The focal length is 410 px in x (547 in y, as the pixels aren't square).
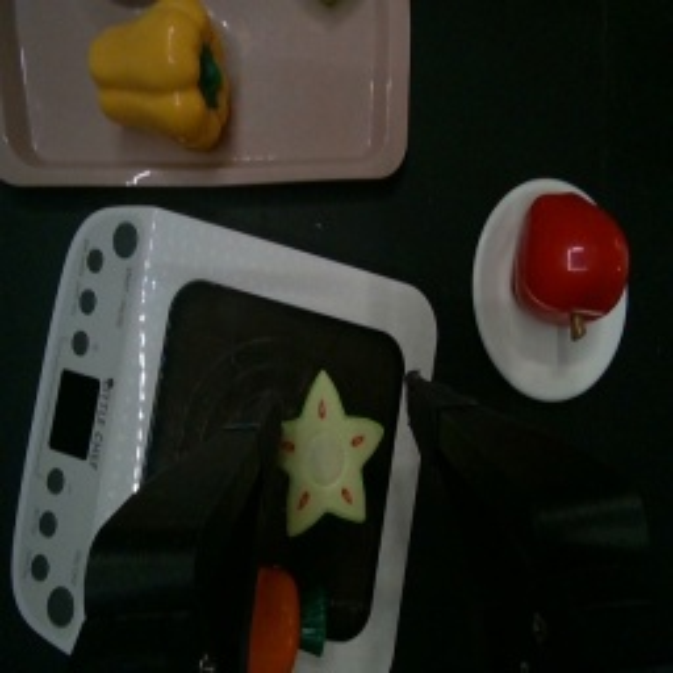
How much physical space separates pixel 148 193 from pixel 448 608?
242mm

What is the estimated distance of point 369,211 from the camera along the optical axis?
0.758ft

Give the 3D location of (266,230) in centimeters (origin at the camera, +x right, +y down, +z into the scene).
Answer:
(-3.9, -4.5, 22.4)

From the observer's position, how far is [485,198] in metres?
0.24

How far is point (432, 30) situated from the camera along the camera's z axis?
23.8 centimetres

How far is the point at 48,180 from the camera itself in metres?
0.22

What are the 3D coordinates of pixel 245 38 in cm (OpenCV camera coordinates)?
(-5.1, -12.6, 22.8)

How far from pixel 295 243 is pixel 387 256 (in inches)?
2.03

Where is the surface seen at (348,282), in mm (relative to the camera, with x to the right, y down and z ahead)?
(6, -23, 221)

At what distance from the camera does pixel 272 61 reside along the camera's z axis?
229mm

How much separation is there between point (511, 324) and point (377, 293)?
0.08 metres

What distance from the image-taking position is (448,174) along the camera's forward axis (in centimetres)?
23.6

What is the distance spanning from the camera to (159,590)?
0.07 meters

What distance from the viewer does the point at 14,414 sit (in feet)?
0.71

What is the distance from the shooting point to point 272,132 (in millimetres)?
228

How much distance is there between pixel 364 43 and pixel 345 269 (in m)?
0.10

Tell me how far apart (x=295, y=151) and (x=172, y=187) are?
6.8cm

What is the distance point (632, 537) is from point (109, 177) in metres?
0.25
